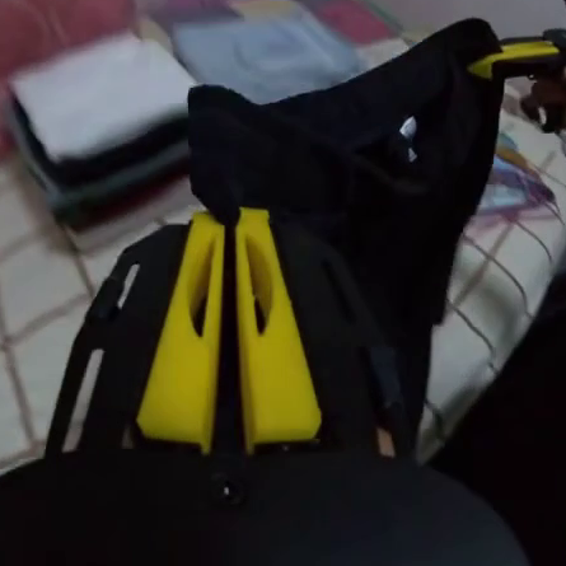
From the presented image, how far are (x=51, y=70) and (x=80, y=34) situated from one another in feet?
0.68

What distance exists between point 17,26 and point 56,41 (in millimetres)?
125

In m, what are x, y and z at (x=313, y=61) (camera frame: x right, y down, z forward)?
(0.105, -0.592, 0.854)

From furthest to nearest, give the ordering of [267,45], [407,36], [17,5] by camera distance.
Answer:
[407,36] → [267,45] → [17,5]

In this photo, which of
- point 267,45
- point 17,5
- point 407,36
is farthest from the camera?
point 407,36

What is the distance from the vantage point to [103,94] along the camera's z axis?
0.61m

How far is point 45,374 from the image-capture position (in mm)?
659

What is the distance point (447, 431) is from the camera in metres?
0.78

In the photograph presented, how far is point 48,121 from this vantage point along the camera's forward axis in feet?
1.81

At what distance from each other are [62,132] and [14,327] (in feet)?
1.57

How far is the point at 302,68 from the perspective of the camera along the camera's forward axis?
835 mm

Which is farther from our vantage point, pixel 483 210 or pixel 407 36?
pixel 407 36

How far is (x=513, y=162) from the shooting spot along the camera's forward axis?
127.4 centimetres

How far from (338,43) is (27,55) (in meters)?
0.91

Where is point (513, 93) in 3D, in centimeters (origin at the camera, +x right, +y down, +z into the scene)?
(139.0, -99.4, 166.5)

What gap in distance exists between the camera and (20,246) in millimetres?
790

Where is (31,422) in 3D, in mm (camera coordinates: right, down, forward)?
(-502, 319, 603)

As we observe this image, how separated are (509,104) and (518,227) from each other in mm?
923

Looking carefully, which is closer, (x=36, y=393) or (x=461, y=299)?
(x=36, y=393)

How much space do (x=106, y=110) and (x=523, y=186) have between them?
1428 millimetres

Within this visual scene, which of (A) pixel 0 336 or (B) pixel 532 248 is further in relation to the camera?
(B) pixel 532 248

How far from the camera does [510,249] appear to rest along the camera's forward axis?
40.53 inches

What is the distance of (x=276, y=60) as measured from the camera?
0.82m
